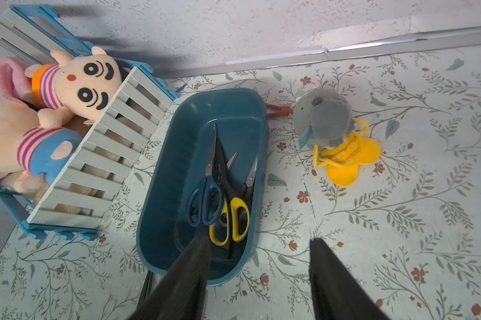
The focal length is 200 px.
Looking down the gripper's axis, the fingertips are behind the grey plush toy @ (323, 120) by 17.5cm.
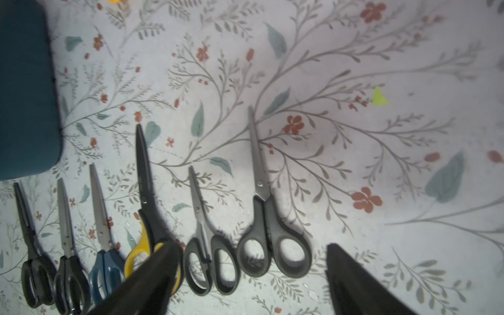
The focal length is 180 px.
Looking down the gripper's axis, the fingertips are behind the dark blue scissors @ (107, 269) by 6.6cm.
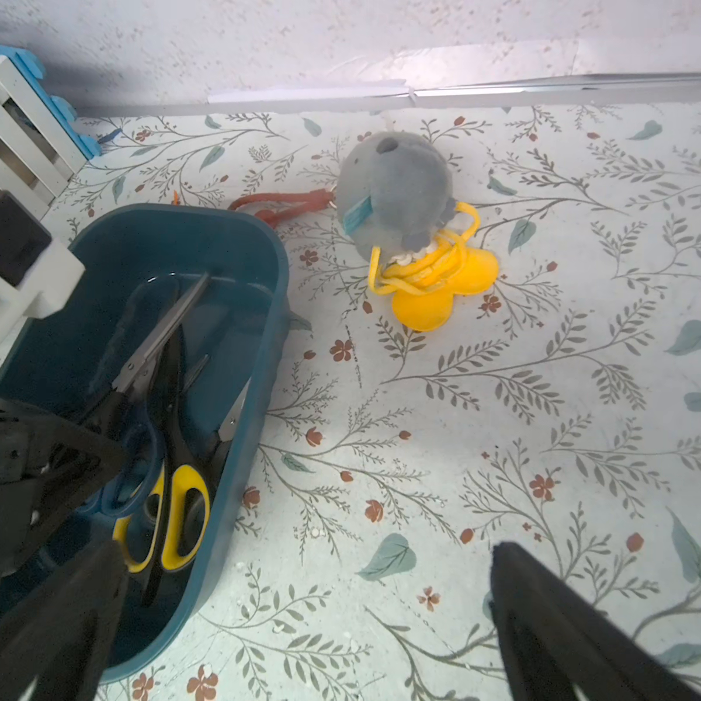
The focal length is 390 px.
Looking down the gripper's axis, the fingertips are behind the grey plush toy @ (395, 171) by 19.8cm.
